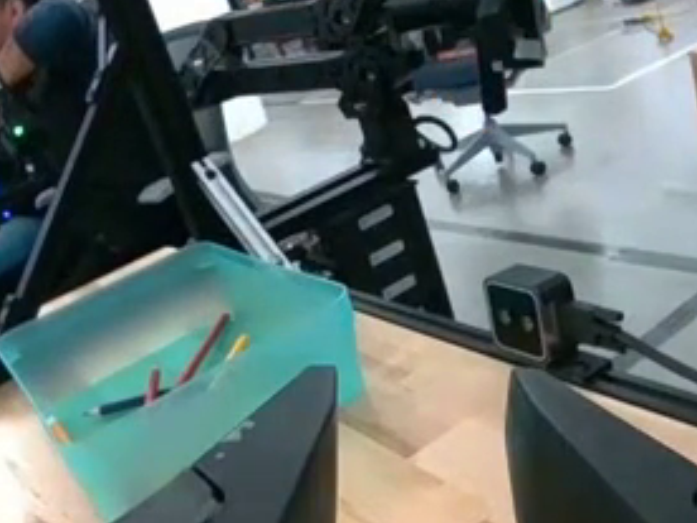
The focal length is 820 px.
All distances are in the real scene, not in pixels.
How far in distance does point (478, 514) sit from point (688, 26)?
207.93 inches

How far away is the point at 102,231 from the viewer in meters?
0.799

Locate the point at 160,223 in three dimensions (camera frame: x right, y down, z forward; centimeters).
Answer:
(-18.9, -3.8, 82.6)

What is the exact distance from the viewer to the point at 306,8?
863 millimetres

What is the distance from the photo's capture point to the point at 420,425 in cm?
45.8

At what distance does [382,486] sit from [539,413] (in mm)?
341

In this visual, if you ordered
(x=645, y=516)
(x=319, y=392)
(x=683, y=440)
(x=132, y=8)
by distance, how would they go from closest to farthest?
1. (x=645, y=516)
2. (x=319, y=392)
3. (x=683, y=440)
4. (x=132, y=8)

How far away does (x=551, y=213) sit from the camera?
3143mm

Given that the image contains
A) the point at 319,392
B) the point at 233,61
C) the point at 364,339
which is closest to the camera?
the point at 319,392

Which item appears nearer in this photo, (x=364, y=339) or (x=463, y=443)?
(x=463, y=443)

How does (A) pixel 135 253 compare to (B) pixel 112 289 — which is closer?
(B) pixel 112 289

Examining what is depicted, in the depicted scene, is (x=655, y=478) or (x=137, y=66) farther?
(x=137, y=66)

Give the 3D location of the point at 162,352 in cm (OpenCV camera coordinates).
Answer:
(-15.3, 7.5, 67.6)

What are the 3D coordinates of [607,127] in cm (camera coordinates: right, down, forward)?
(124.1, -64.2, 389.8)

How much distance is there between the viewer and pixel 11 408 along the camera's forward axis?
669 millimetres

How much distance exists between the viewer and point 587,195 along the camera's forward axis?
3192 millimetres

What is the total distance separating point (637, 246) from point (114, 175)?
7.172 ft

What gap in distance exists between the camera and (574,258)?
2.688m

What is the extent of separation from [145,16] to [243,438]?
0.731 meters

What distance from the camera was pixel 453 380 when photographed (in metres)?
0.490

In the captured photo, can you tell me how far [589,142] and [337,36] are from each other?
3143mm

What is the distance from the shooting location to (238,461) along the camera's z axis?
0.076m

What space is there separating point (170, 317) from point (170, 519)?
0.645 meters
